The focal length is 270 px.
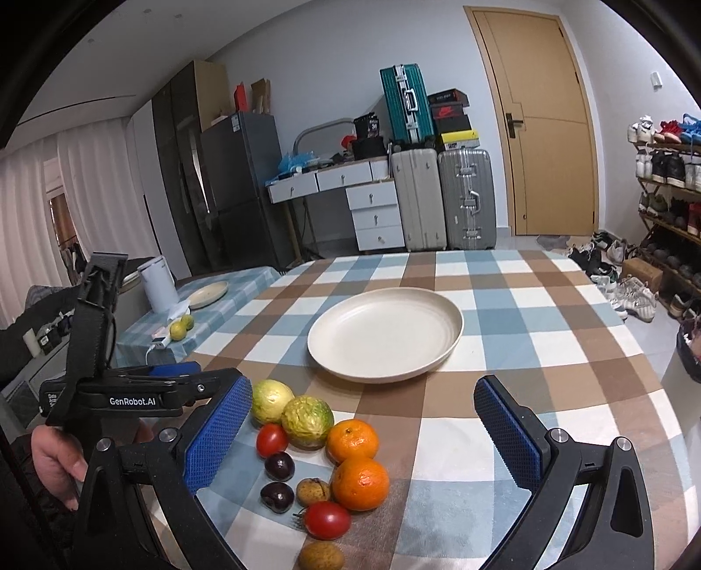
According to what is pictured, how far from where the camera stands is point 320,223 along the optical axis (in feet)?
7.865

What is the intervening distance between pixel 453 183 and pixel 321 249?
4.495 feet

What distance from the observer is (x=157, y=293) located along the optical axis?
908 millimetres

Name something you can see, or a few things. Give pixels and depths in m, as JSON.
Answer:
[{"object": "side table", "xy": [228, 302], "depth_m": 0.845}, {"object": "wrinkled yellow-green fruit", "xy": [307, 421], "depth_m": 0.202}, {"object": "empty cream plate", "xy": [386, 333], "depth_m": 0.360}, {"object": "white kettle", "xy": [157, 283], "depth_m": 0.901}, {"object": "yellow-green guava", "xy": [270, 401], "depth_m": 0.232}]

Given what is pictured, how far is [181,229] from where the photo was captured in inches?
94.94

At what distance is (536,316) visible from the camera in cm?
32.4

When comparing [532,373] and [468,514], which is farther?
[532,373]

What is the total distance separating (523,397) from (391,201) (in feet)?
5.651

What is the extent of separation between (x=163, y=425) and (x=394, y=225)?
1.796m

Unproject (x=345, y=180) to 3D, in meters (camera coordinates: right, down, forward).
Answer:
(-0.124, -0.859, 1.751)

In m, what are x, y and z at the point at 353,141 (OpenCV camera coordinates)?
(-0.067, -1.160, 1.680)

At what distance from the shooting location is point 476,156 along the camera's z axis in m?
1.418

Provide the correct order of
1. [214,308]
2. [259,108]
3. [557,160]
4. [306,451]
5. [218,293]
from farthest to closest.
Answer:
1. [259,108]
2. [557,160]
3. [218,293]
4. [214,308]
5. [306,451]

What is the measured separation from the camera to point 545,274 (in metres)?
0.425

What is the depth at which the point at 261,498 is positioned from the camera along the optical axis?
0.568 ft

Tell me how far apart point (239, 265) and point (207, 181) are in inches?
35.87

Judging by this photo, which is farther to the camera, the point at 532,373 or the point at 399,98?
the point at 399,98

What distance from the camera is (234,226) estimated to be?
2.115m
